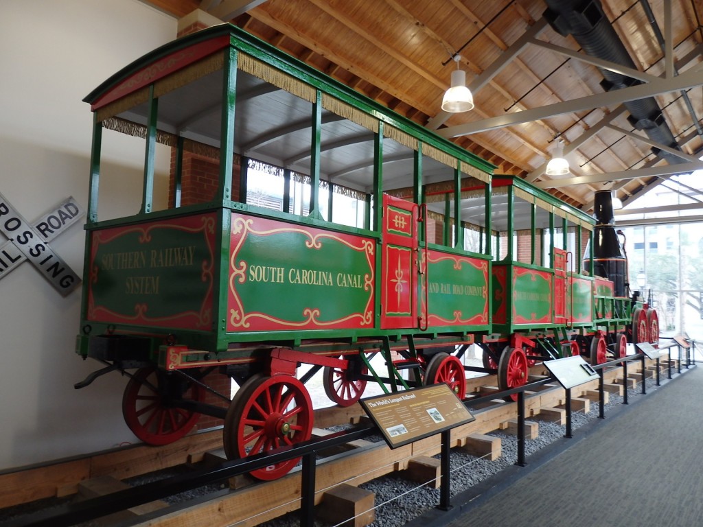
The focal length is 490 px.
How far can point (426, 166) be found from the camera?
566cm

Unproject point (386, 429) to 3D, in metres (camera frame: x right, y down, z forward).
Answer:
(0.19, 0.93, 2.76)

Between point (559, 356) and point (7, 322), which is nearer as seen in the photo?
point (7, 322)

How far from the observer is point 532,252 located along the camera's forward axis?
6.81 meters

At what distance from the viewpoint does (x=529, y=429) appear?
5.55m

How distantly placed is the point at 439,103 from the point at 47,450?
25.2 feet

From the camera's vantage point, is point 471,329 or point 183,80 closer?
point 183,80

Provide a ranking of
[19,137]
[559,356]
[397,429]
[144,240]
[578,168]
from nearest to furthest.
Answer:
[397,429] → [144,240] → [19,137] → [559,356] → [578,168]

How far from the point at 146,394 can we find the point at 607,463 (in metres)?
4.43

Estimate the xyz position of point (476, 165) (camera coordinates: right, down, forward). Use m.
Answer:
(1.41, -1.10, 5.54)

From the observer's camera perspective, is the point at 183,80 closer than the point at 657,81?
Yes

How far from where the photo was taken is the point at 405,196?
7.23 metres

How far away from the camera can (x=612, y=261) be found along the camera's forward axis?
11.8 meters

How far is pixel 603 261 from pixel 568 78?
4428 millimetres

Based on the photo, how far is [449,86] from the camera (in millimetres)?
8547

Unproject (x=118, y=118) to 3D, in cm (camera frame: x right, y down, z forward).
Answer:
(-207, -129, 436)

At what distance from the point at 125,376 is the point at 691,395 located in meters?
9.00

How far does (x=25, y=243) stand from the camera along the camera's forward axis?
164 inches

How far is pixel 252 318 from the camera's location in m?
3.06

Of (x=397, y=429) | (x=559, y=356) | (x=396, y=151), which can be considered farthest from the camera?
(x=559, y=356)

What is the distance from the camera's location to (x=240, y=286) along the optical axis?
298 cm

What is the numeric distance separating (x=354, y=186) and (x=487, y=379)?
3.70 m

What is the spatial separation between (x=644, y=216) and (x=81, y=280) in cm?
1819
